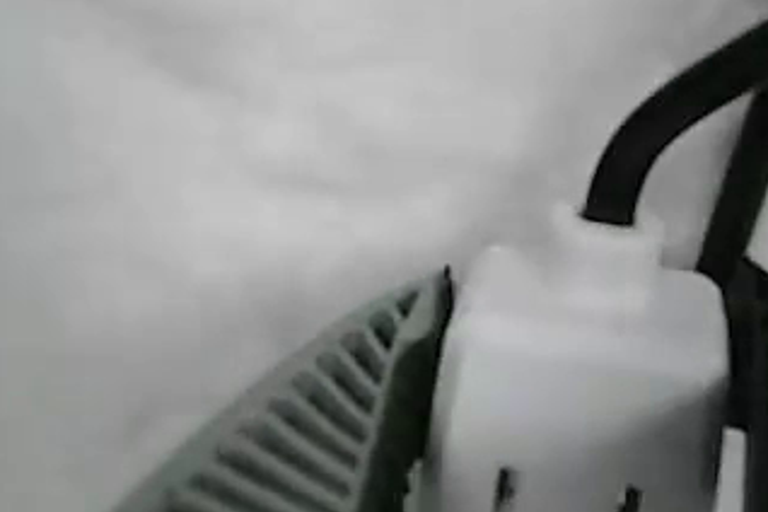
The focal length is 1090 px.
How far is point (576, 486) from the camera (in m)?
0.101
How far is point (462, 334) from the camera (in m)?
0.103
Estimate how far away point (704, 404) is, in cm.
10.0
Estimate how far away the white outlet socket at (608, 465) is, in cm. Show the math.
Actual size ~ 2.7 cm
Opposite edges: (429, 439), (713, 481)
Apparent size = sqrt((713 - 429)**2 + (481 - 439)**2) = 287 px
Depth = focal length * actual size / apparent size = 1090 * 2.7 / 287 = 10.3 cm
